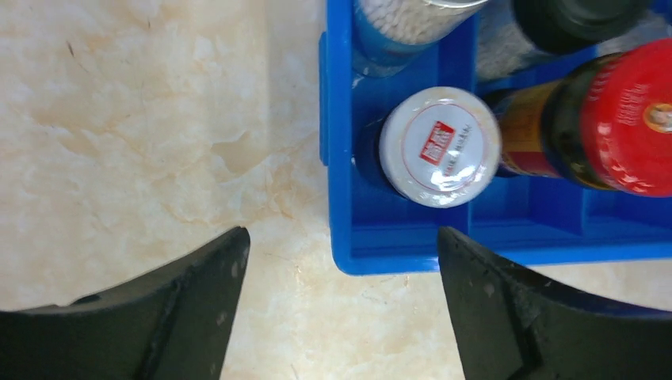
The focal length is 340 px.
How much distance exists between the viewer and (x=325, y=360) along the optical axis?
28.8 centimetres

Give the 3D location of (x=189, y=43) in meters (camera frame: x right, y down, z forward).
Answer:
(-0.111, -0.107, 0.246)

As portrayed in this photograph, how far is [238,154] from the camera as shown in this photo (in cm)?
25.9

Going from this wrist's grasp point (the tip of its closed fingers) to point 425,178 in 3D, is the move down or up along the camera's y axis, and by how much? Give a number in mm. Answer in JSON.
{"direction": "up", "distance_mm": 25}

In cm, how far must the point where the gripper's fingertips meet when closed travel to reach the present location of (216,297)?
5.8

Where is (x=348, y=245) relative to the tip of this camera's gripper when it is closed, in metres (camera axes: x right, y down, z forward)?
(0.004, 0.012, 0.041)

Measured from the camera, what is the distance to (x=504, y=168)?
23.5cm

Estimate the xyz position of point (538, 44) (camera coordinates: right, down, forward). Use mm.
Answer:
(104, -77, 180)

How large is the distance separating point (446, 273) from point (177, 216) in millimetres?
208

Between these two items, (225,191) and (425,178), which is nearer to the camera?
(425,178)

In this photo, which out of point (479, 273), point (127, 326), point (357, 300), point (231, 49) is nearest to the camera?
point (127, 326)

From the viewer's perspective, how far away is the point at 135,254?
0.849 ft

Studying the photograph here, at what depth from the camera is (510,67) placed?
0.717 feet

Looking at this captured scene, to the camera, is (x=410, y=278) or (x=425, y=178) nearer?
(x=425, y=178)

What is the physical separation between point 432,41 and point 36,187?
286 millimetres

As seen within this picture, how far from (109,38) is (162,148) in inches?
3.30

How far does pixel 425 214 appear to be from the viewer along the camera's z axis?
0.915ft

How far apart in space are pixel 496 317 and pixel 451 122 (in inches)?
4.12

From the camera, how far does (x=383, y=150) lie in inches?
6.71

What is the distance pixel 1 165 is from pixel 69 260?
81mm

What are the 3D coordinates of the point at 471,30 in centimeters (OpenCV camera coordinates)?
(8.1, -10.0, 21.3)

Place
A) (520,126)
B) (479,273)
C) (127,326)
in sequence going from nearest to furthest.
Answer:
(127,326) → (479,273) → (520,126)

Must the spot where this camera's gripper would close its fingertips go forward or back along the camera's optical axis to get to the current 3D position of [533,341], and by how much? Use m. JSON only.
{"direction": "back", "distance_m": 0.074}

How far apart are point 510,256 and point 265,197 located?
0.573ft

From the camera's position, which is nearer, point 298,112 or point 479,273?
point 479,273

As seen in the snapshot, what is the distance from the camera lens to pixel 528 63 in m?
0.208

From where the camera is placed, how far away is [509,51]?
199mm
